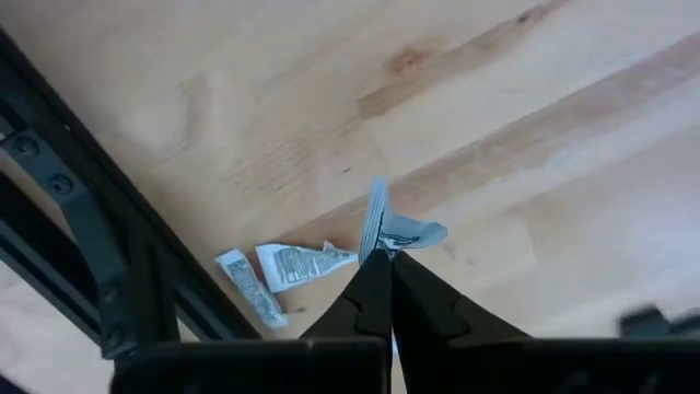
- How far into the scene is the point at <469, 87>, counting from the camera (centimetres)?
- Around 17.1 cm.
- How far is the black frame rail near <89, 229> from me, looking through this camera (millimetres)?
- Around 162 mm.
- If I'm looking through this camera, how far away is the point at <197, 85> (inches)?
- Around 6.6 in.
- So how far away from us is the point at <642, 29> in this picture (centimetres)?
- Around 16.2 cm.
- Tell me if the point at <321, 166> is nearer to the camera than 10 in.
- Yes.
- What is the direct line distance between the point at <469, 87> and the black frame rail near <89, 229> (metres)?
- Around 0.191 m.
